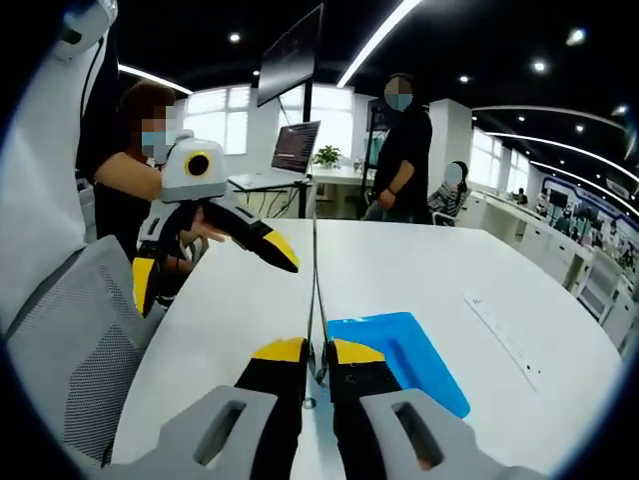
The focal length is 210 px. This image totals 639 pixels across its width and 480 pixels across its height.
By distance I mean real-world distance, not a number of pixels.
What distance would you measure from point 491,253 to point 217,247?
91.5cm

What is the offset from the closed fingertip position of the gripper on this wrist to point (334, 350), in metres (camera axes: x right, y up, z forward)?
(0.003, 0.009, -0.031)

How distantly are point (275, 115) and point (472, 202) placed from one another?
402.9cm

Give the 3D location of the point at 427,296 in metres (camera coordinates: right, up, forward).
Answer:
(0.216, -0.106, 0.379)

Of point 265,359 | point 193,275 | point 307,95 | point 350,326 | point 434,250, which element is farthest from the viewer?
point 307,95

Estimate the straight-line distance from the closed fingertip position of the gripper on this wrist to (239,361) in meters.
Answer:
0.17

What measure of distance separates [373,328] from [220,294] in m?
0.26

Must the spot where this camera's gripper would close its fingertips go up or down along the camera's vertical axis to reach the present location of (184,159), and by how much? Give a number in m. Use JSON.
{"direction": "up", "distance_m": 0.145}

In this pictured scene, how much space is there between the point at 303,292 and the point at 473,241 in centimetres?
74.4

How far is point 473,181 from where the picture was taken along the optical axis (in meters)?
4.02

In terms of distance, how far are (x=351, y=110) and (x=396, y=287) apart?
4.52 metres

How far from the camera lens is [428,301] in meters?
0.36

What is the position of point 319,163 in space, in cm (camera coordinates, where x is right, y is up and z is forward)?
(-1.8, 125.1, 312.4)

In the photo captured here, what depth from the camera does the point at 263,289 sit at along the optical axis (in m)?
0.37

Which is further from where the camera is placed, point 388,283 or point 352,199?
point 352,199

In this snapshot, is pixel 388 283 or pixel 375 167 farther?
pixel 375 167

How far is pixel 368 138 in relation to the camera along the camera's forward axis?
1.75 metres

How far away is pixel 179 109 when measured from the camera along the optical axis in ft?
11.03

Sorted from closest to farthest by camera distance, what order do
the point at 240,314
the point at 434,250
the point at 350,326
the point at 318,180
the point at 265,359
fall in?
1. the point at 265,359
2. the point at 350,326
3. the point at 240,314
4. the point at 434,250
5. the point at 318,180

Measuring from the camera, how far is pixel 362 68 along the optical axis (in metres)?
2.91

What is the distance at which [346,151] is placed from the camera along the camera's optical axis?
13.634 feet

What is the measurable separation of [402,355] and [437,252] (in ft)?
1.41

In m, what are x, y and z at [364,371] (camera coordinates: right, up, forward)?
(0.018, -0.053, 0.075)

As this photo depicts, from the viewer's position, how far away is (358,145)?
411.4 centimetres

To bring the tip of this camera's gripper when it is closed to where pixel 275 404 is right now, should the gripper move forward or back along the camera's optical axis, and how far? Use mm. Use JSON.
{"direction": "back", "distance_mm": 75}

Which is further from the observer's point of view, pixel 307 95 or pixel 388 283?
pixel 307 95

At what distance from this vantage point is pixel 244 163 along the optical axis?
161.75 inches
